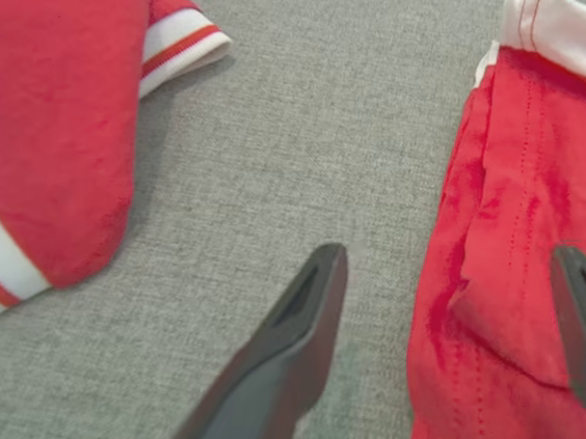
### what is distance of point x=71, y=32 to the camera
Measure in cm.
Roughly 15.0 cm.

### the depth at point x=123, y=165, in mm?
Roughly 148 mm.

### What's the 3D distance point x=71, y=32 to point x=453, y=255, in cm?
Roughly 11.6 cm.

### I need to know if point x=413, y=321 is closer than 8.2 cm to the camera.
No.

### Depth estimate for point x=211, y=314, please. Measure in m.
Roughly 0.138 m.

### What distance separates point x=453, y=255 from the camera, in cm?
Roughly 13.7 cm.

